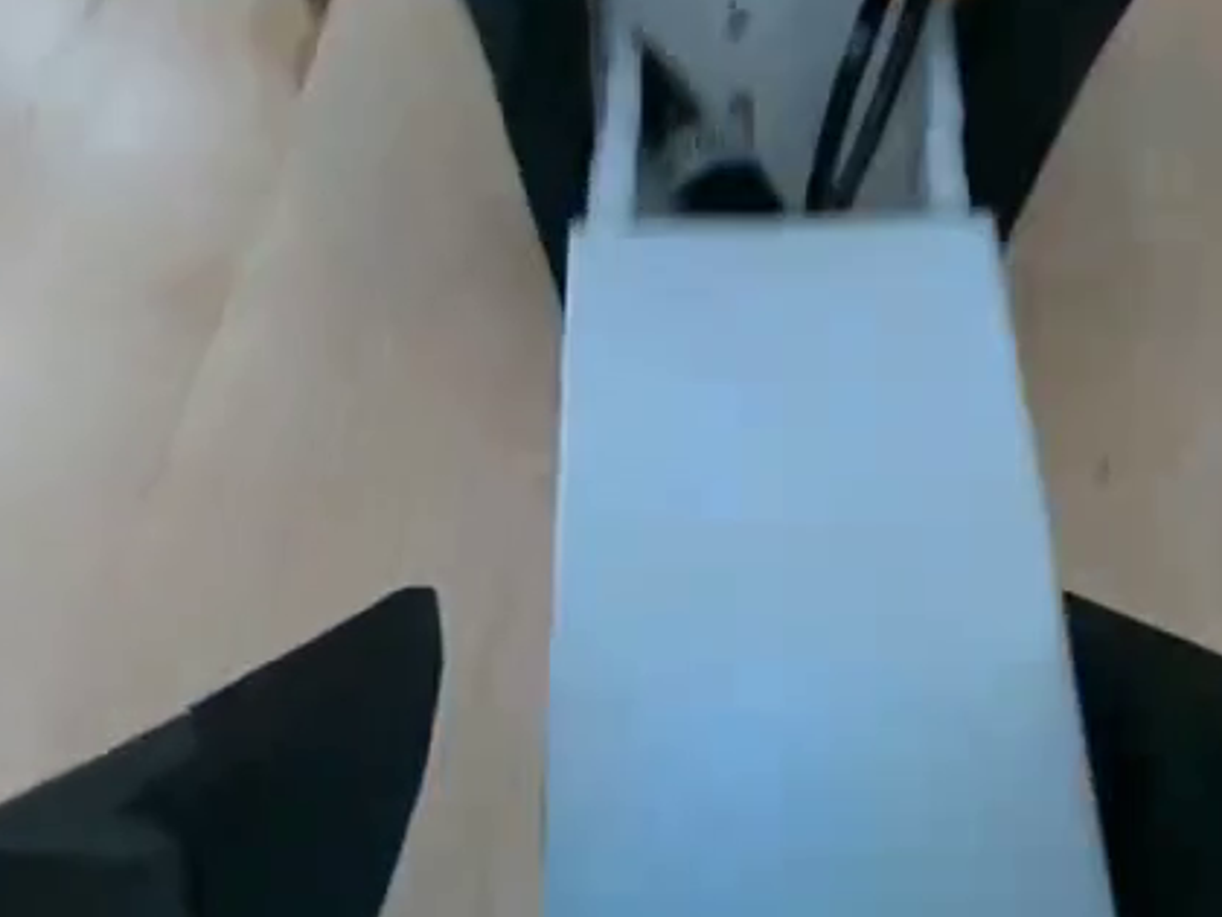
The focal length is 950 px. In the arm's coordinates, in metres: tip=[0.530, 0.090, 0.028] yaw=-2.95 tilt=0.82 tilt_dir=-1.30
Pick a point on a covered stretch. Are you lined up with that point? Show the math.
Covered stretch: at (804, 604)
Going straight down, the gripper lands at: (726, 650)
Error right in the image ≈ 0.008 m
Error up in the image ≈ -0.002 m
Image right, in the arm's axes = (cos(yaw), sin(yaw)) = (cos(-2.95), sin(-2.95)) = (-0.982, -0.190)
Image up, in the arm's axes = (-sin(yaw), cos(yaw)) = (0.190, -0.982)
Move = error right × image right + error up × image up = 0.008 × (-0.982, -0.190) + (-0.002) × (0.190, -0.982) = (-0.008, 0.000) m
Target = tip + move = (0.530, 0.090) + (-0.008, 0.000) = (0.522, 0.090) m
Length of the move = √((-0.008)² + 0.000²) = 0.008 m
Lined up (within 0.02 m)? 0.008 < 0.02, so yes
